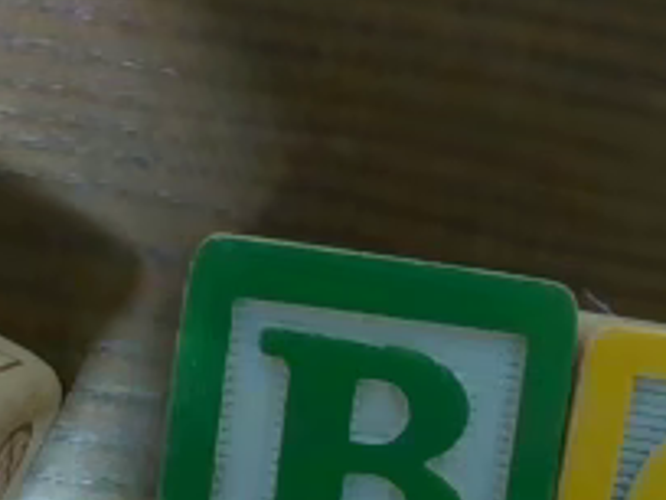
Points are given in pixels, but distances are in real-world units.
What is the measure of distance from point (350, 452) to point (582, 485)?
0.72 inches

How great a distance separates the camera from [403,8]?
11.2 centimetres

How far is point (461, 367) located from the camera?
0.265 feet

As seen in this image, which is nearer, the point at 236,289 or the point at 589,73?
the point at 236,289

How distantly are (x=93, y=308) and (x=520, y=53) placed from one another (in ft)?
0.17

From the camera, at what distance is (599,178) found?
0.365ft

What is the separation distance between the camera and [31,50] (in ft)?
0.36

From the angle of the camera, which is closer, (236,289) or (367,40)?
(236,289)

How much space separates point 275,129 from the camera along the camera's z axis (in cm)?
11.1

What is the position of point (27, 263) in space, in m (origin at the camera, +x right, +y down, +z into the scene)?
(-0.031, 0.002, 0.111)

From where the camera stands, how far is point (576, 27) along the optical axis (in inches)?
4.39

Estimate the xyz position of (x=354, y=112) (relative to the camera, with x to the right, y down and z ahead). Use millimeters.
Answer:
(2, -14, 111)

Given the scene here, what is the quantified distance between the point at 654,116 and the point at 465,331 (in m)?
0.04

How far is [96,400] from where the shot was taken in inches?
4.36

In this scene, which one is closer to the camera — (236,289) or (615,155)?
(236,289)

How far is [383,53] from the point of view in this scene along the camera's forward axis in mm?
111

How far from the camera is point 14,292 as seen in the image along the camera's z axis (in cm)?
11.1

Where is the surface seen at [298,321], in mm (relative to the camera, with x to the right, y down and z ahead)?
(-3, 6, 81)
